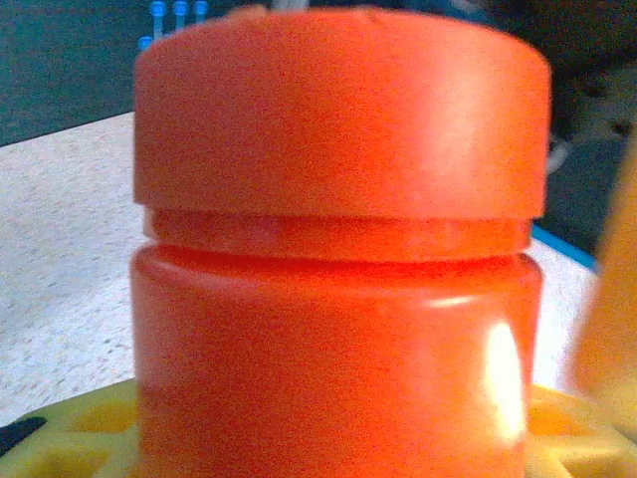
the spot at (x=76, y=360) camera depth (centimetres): 26.8
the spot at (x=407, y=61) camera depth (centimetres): 4.5
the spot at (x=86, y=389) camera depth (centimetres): 25.6
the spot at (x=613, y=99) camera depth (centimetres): 10.0
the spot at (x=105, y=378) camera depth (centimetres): 26.5
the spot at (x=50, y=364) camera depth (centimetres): 26.1
